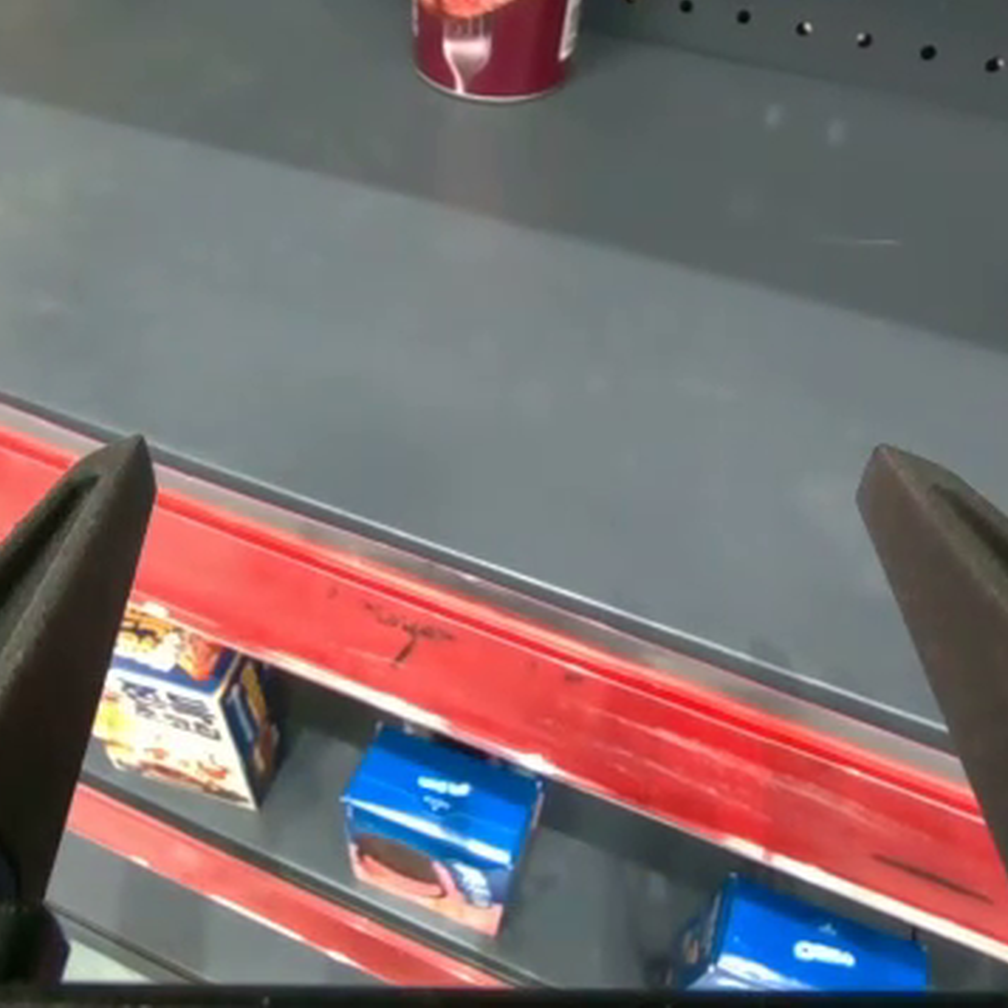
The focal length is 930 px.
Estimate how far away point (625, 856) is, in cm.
55.6
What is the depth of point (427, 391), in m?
0.301
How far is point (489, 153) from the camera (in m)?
0.385
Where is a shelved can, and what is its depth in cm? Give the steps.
Pixel: (495, 35)
Edges: (413, 46), (574, 46)
Span in pixels = 574 - 413 = 161 px
True span: about 7.1 cm
Depth = focal length * true span / span in pixels = 930 * 7.1 / 161 = 41.0 cm
